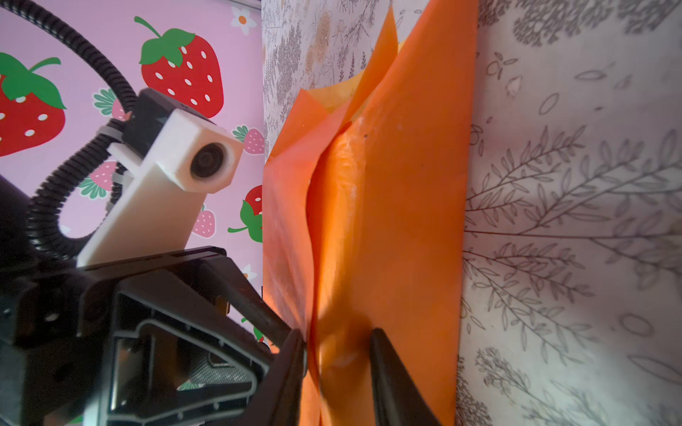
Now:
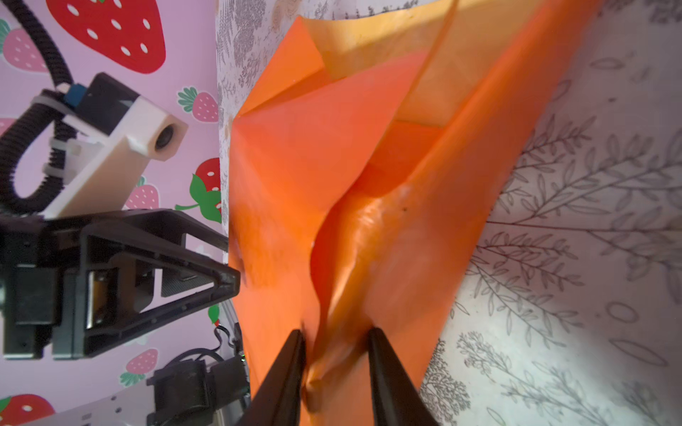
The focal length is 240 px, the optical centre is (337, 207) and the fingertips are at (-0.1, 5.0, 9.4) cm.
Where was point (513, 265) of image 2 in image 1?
[522, 276]
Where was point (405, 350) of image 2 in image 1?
[416, 360]
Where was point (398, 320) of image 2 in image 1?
[401, 325]
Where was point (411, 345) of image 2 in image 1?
[422, 354]
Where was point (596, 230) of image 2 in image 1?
[599, 237]
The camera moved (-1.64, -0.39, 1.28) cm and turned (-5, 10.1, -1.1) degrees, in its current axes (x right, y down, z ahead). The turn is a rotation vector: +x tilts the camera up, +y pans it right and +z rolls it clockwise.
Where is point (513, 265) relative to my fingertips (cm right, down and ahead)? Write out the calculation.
In image 1: (522, 276)
Lens distortion: small
Corrected for the turn = (522, 276) rotated by (5, -10.1, 1.1) degrees = (458, 250)
Disparity in x = 458 - 513 = -55 px
Pixels from centre = 458 - 337 = 121 px
Depth = (focal length · move right - pixels from centre · move ahead) / disparity = (240 · (-1.64) - 121 · 1.28) / (-55) = (-393.6 - 154.88) / (-55) = -548.48 / (-55) = 10.0 cm
Right of the camera ≈ 7.4 cm
Down from the camera ≈ 2.2 cm
From the fingertips = (right, down, depth) - fingertips = (7.4, 2.2, 10.0) - (-0.1, 5.0, 9.4) = (7.5, -2.8, 0.6) cm
Between the fingers? no
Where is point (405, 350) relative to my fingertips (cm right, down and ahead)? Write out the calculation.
In image 1: (416, 360)
Lens distortion: small
Corrected for the turn = (416, 360) rotated by (5, -10.1, 1.1) degrees = (366, 328)
Disparity in x = 366 - 405 = -39 px
Pixels from centre = 366 - 337 = 29 px
Depth = (focal length · move right - pixels from centre · move ahead) / disparity = (240 · (-1.64) - 29 · 1.28) / (-39) = (-393.6 - 37.12) / (-39) = -430.72 / (-39) = 11.0 cm
Right of the camera ≈ 3.2 cm
Down from the camera ≈ 6.1 cm
From the fingertips = (right, down, depth) - fingertips = (3.2, 6.1, 11.0) - (-0.1, 5.0, 9.4) = (3.3, 1.1, 1.6) cm
Between the fingers? maybe
